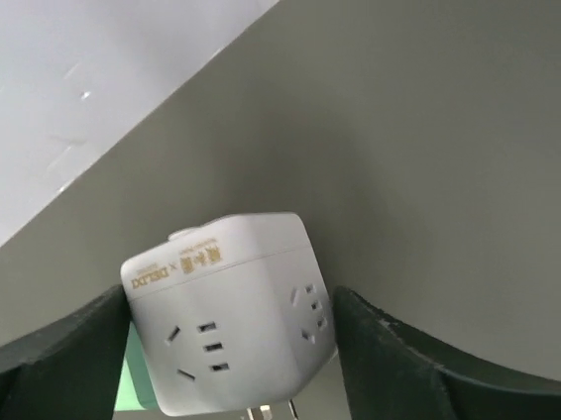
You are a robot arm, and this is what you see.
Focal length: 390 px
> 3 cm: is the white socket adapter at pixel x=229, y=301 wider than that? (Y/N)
Y
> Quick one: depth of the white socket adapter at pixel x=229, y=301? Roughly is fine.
12 cm
